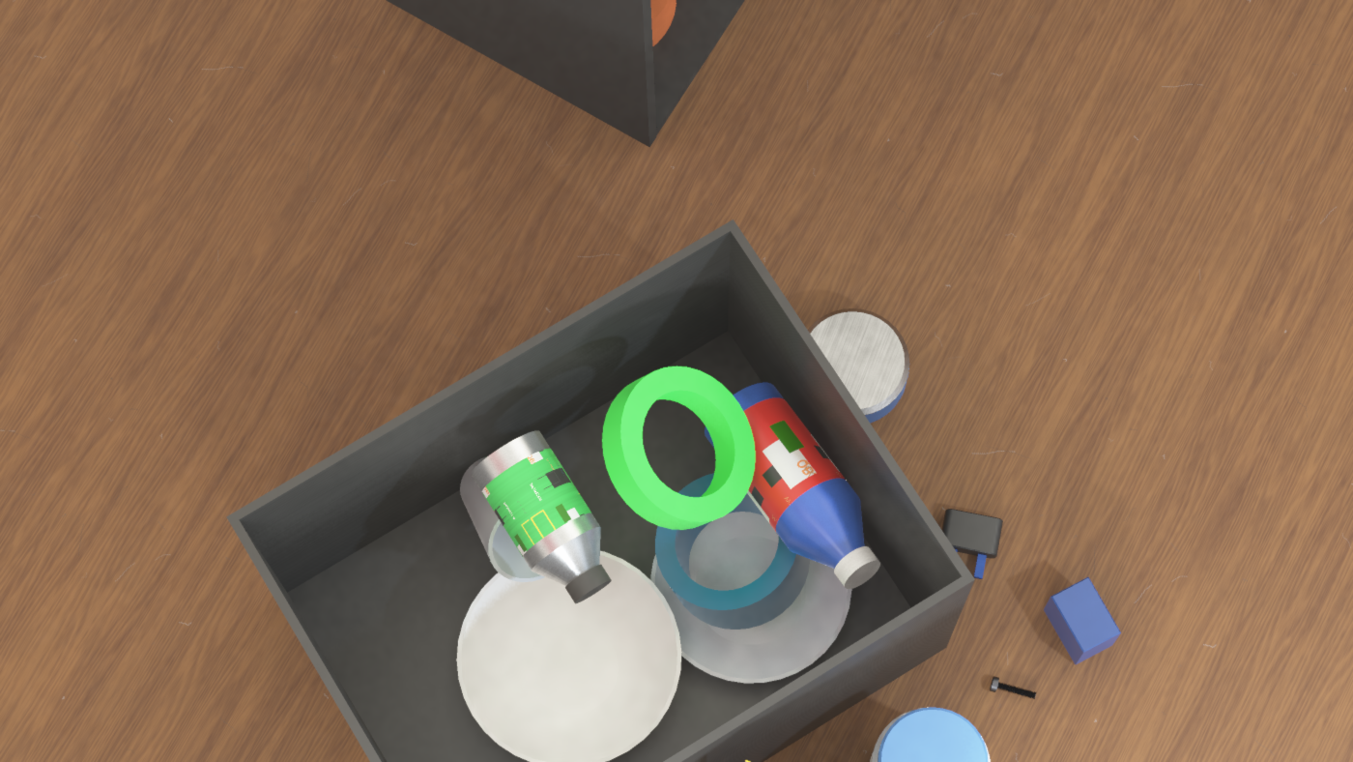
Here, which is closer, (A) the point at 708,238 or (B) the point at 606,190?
(A) the point at 708,238

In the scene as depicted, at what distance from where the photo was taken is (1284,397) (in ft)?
6.68

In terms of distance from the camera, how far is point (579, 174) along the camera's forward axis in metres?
2.10

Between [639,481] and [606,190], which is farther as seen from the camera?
[606,190]

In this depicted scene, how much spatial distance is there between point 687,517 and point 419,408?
19.6 centimetres

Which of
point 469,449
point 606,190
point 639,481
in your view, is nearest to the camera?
point 639,481

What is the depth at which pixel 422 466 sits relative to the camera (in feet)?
6.29

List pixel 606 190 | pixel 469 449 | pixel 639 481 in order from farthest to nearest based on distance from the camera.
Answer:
pixel 606 190 > pixel 469 449 > pixel 639 481

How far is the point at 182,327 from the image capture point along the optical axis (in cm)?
206.4

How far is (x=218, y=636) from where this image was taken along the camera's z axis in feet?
6.53

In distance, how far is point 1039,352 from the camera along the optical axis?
2.05 metres

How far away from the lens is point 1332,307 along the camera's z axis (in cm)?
205.9

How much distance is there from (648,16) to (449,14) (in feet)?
0.84

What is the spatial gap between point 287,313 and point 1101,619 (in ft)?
2.16

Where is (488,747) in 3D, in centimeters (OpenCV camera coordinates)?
(-13.7, 26.8, 196.1)

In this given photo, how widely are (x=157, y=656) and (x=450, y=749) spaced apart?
23.1 centimetres

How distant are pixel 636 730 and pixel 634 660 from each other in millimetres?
62

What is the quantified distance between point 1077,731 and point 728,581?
0.913ft

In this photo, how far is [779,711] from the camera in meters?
1.79

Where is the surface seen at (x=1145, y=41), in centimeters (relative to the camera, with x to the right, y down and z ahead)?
(37.2, -27.0, 212.7)

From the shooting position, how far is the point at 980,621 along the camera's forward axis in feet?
6.52

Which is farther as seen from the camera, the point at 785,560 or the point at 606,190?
the point at 606,190

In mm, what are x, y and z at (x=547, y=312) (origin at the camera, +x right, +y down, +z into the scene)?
(-99, -52, 2064)
